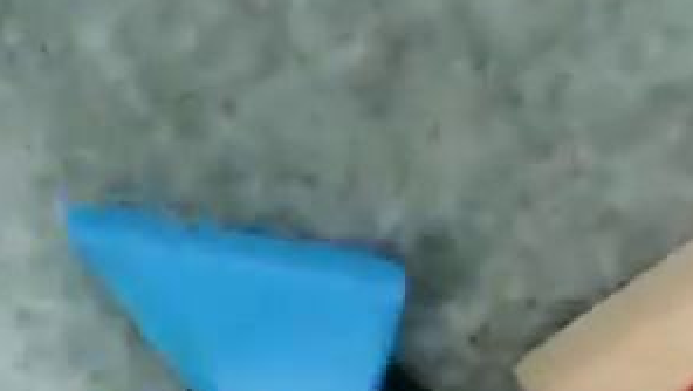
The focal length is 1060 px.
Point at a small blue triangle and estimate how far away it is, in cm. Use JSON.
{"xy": [275, 328], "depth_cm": 10.6}
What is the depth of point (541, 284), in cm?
11.5
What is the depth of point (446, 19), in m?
0.104
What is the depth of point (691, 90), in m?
0.107
